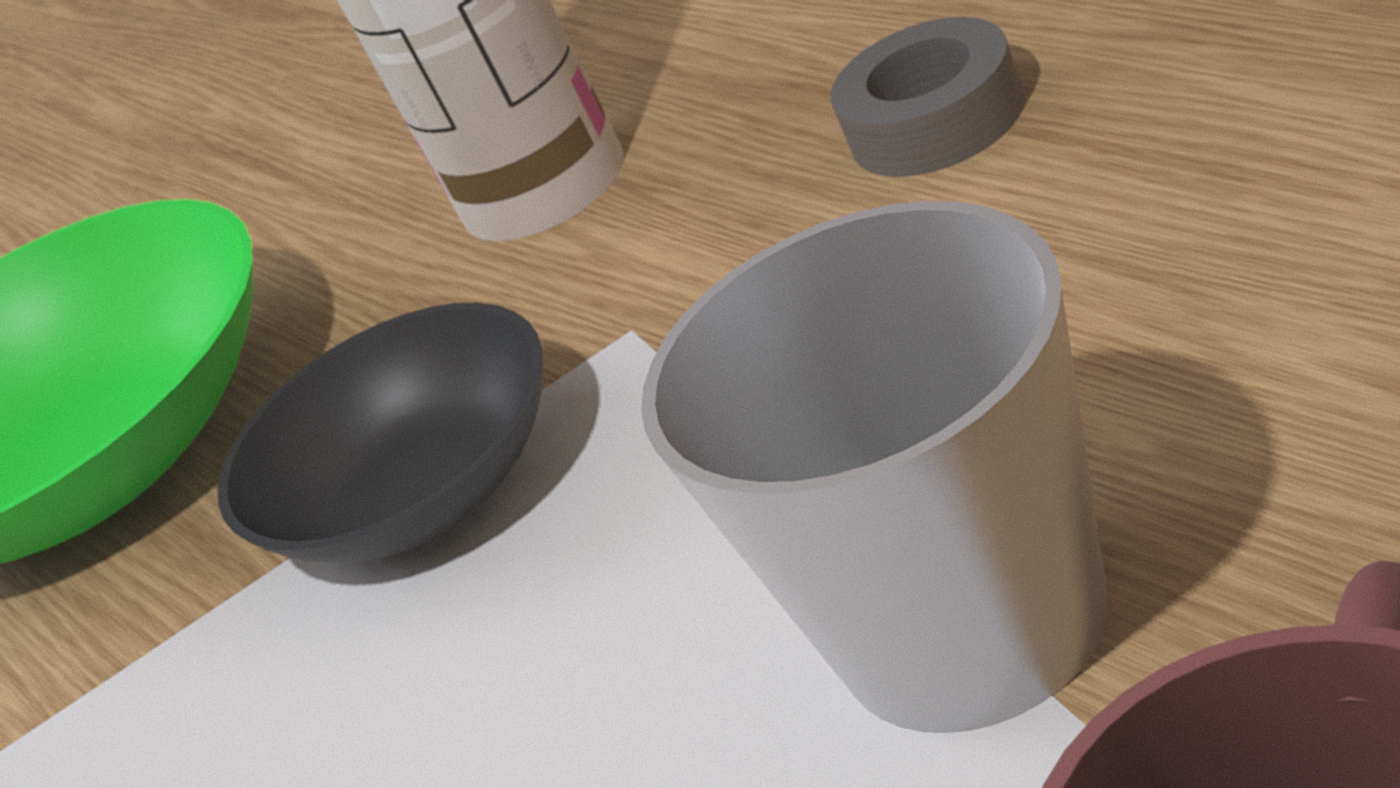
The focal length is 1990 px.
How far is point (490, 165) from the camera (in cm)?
62.5
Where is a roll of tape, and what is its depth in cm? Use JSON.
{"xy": [938, 114], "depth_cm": 56.5}
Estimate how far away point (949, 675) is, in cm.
39.4
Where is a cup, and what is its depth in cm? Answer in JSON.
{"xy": [932, 530], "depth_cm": 36.3}
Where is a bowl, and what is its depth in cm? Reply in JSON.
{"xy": [386, 436], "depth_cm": 57.2}
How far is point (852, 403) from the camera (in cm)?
43.5
